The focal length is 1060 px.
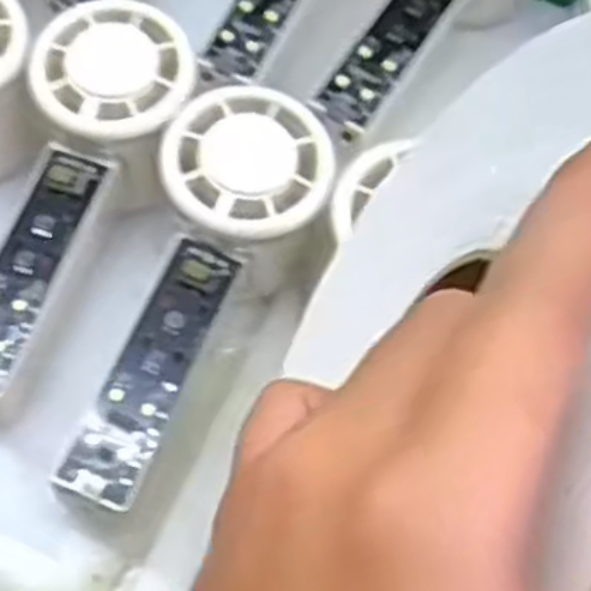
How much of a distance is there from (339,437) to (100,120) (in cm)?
21.9

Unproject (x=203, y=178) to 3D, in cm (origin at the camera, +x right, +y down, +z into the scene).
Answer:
(-3.1, -3.9, 35.3)

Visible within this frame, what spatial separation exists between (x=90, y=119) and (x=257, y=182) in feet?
0.204

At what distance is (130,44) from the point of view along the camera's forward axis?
0.373m

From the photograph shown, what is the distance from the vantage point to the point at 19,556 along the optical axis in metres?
0.337

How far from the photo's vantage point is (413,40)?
429 millimetres

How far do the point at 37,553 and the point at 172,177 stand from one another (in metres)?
0.133

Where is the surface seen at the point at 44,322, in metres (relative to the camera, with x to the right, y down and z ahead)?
(-0.084, 0.009, 0.346)

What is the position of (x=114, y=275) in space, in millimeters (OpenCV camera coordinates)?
(-68, -7, 394)

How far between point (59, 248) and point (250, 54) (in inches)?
4.59

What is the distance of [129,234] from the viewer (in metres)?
0.392

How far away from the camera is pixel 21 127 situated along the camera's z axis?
0.395 meters

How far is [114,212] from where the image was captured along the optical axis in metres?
0.390

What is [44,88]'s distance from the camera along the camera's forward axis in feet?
1.195

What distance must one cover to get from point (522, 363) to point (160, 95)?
23.6 centimetres

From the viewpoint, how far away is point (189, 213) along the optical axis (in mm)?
348

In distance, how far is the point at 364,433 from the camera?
0.557 ft
